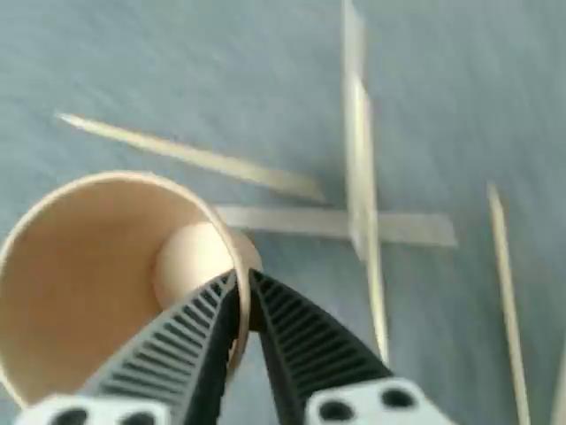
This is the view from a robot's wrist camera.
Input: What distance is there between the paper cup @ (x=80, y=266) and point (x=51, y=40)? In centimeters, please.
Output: As the crow flies, the paper cup @ (x=80, y=266) to point (x=51, y=40) is 21.8 cm.
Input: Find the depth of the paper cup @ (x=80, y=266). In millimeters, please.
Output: Measured from the camera, the paper cup @ (x=80, y=266) is 156 mm away.
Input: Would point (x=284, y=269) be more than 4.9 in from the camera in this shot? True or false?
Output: true
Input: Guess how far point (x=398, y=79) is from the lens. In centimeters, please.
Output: Point (x=398, y=79) lies at roughly 26.2 cm from the camera.
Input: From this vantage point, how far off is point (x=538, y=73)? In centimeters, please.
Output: In this image, the depth of point (x=538, y=73) is roughly 25.0 cm.
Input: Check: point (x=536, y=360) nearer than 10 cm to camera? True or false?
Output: false
